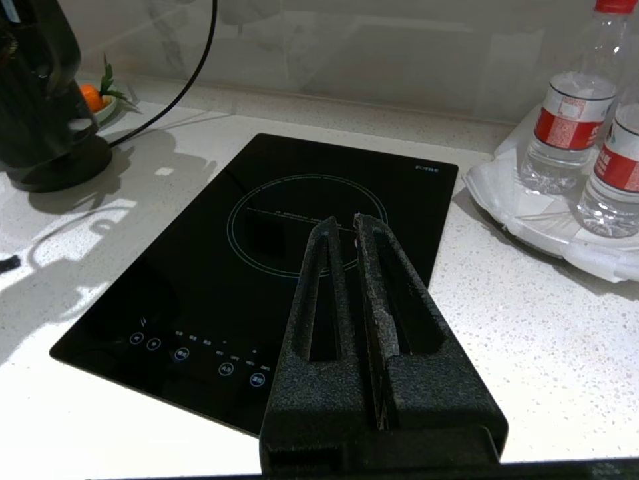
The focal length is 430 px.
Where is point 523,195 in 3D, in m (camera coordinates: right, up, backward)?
(0.233, 0.051, -0.488)

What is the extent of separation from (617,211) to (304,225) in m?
0.328

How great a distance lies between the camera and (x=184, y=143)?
2.232 ft

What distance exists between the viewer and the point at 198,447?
32.9 centimetres

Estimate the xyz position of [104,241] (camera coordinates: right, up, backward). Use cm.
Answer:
(-25.9, -0.2, -51.6)

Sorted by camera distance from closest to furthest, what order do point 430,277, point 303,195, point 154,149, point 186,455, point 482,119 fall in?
point 186,455 → point 430,277 → point 303,195 → point 482,119 → point 154,149

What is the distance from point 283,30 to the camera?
636mm

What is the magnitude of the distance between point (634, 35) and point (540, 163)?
181 millimetres

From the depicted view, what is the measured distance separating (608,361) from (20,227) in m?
0.665

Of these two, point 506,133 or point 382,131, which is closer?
point 506,133

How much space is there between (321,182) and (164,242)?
21.4cm

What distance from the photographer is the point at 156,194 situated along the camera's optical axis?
0.585 m

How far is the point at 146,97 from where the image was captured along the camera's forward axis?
2.598 feet

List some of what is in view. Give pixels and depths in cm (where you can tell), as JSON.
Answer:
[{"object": "cooktop", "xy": [192, 267], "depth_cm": 46.9}, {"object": "small orange ornament", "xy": [92, 100]}]

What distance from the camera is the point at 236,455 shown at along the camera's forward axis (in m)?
0.323

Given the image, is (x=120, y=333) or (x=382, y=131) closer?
(x=120, y=333)

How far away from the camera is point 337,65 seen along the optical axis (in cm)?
64.1

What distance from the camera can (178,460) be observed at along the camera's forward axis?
1.059 ft
